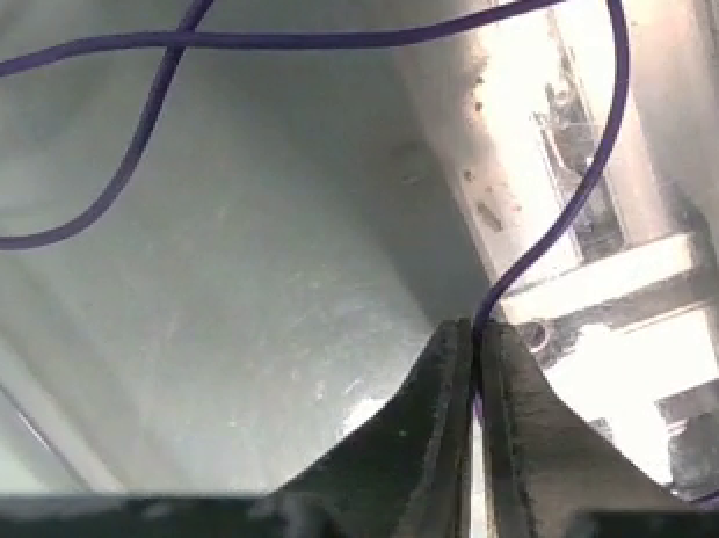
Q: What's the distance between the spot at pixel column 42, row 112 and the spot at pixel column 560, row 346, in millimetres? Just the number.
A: 102
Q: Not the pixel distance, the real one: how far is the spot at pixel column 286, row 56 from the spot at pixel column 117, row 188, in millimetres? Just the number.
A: 37
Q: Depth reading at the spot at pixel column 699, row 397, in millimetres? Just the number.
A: 187
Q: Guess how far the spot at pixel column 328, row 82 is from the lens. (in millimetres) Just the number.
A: 150
